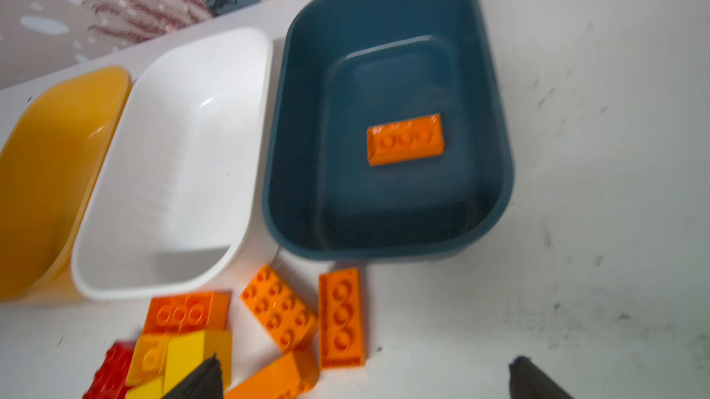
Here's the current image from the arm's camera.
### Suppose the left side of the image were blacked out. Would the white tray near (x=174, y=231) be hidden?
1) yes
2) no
1)

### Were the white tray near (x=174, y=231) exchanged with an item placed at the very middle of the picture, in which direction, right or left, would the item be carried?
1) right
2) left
2)

